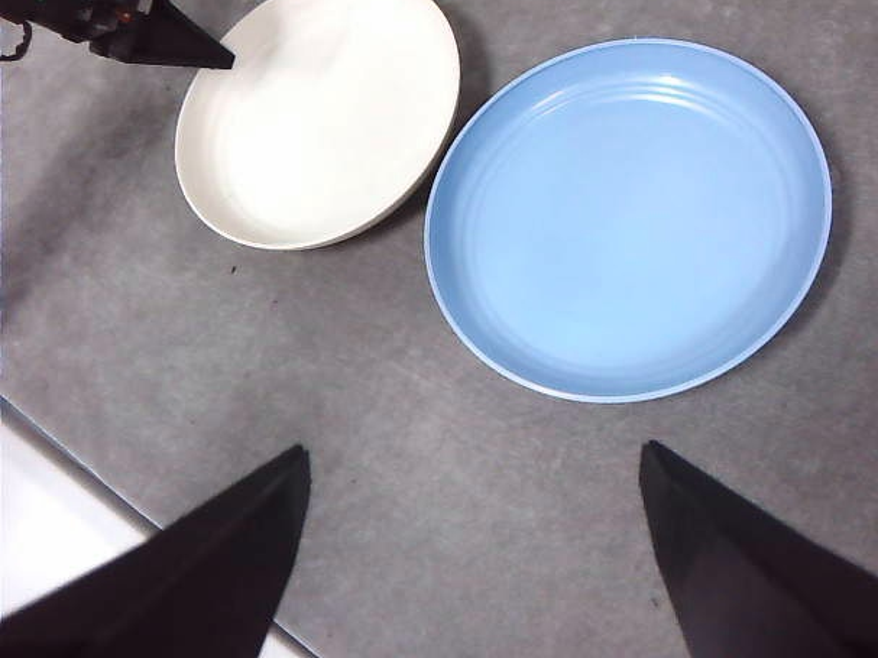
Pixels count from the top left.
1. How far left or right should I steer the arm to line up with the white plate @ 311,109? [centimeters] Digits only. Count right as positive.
-10.9
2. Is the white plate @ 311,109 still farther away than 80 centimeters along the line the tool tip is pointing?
no
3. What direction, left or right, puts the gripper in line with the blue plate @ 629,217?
right
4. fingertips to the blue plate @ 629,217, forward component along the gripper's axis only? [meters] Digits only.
0.234
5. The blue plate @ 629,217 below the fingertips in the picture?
no
